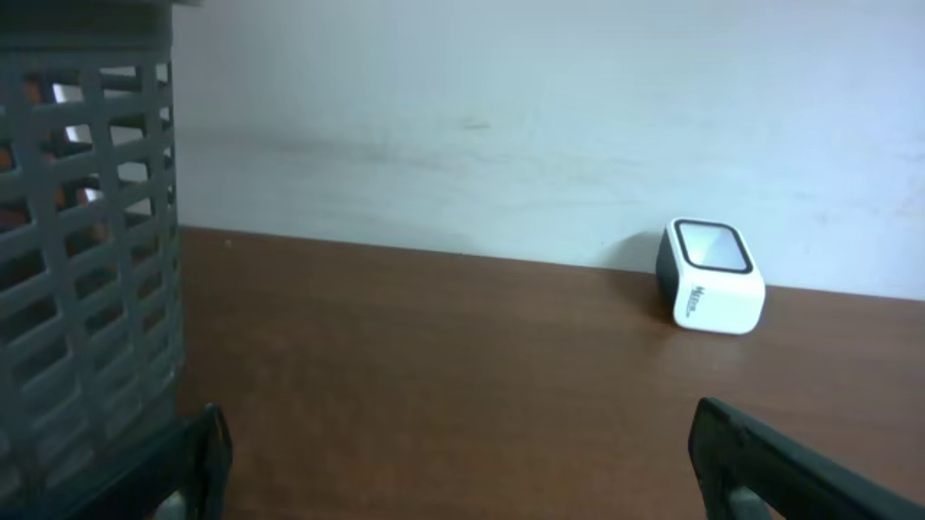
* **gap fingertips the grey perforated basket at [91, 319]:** 24.0 cm.
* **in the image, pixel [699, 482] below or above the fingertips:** Below.
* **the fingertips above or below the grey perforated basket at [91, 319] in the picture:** Below.
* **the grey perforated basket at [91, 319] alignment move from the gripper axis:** 19.2 cm to the left, then 6.1 cm down.
